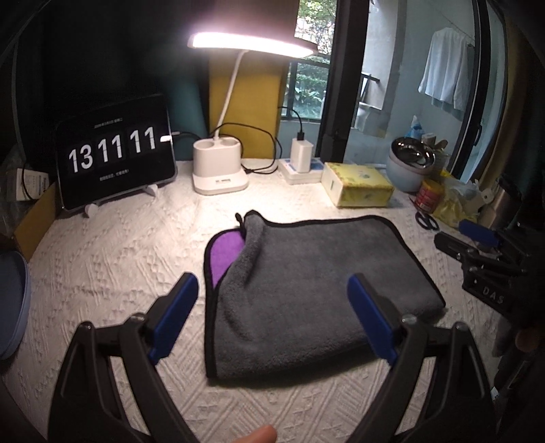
How far is it from the point at x=242, y=167 over to the white textured tabletop located at x=112, y=244, in cm? No need to be exact.
29
How far off is the white textured tabletop located at x=112, y=244 from whoever took this picture, in cm? No need to be exact.
24
Along the viewing direction, how far away is the point at x=422, y=298, in cm? No need to be exact.
20
What distance separates the point at x=165, y=221 from the camera, in cm? No need to be exact.
29
Q: distance between the point at x=150, y=127 and the point at x=165, y=221, in cm? No need to be exact.
19
Estimate the distance between the camera and the point at x=411, y=261. Report lengths in cm. No need to be exact.
26
What depth does the camera see the point at x=242, y=167 at, in cm? No need to be exact.
43
In this picture, how far from the camera is the point at x=124, y=227, in cm? No need to be exact.
27
